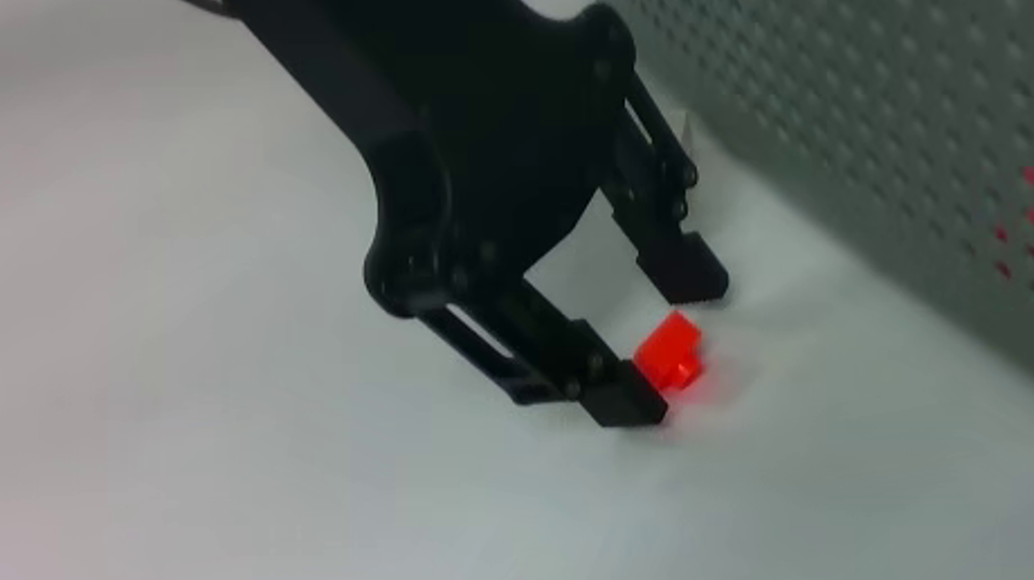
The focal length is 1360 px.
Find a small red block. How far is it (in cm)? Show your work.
Pixel: (670, 356)
Edge pixels: (650, 379), (697, 331)
Span in the image = sqrt((697 - 650)^2 + (379 - 331)^2) = 67 px
Real span ≈ 1.7 cm
Depth = focal length * real span / span in the image = 1360 * 1.7 / 67 = 34.5 cm
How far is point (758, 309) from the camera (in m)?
0.362
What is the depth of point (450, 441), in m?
0.357
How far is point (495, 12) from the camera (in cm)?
26.4
